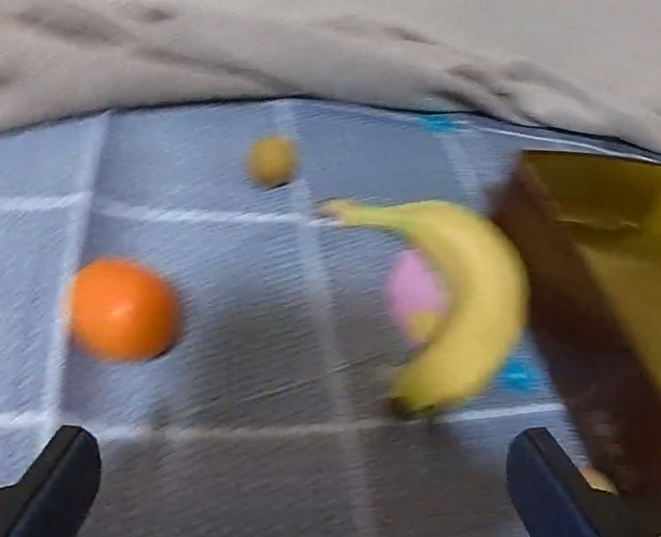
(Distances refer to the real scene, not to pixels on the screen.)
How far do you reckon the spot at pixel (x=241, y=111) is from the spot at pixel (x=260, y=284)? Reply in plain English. About 127 mm apart.
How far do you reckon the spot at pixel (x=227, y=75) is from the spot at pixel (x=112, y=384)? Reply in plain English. About 189 mm apart.
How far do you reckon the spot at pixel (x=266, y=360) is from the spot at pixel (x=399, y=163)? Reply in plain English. About 156 mm apart.
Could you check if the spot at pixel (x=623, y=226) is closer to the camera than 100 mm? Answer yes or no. no
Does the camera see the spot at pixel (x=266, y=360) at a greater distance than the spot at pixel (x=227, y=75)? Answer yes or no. no
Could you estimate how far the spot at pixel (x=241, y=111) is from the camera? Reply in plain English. Roughly 304 mm from the viewpoint.
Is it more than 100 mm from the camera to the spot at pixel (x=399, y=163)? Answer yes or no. yes
